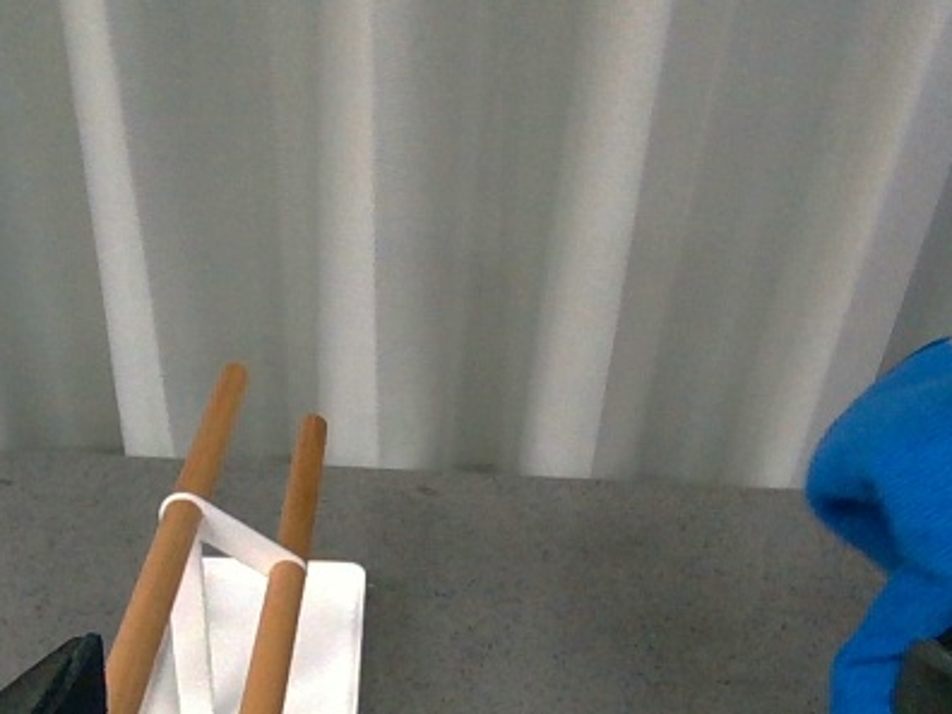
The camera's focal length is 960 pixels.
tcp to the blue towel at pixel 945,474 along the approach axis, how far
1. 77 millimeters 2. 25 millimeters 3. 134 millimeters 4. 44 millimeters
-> 3.
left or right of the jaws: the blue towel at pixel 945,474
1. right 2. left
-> 1.
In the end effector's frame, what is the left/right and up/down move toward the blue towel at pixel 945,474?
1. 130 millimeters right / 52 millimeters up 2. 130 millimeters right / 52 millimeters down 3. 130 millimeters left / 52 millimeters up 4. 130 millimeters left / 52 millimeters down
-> 2.
